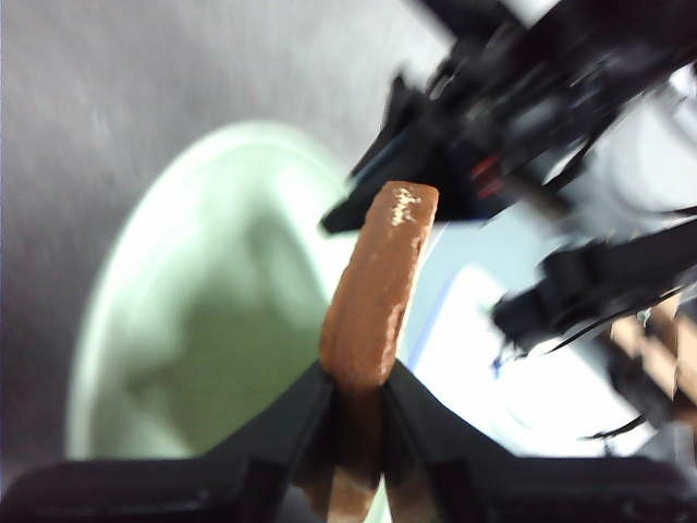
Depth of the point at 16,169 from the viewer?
Maybe 34.1 centimetres.

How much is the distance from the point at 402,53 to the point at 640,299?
Just about 47.6 centimetres.

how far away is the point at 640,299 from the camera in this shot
Somewhere near 43.7 centimetres.

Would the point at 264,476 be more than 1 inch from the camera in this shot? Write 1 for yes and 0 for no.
1

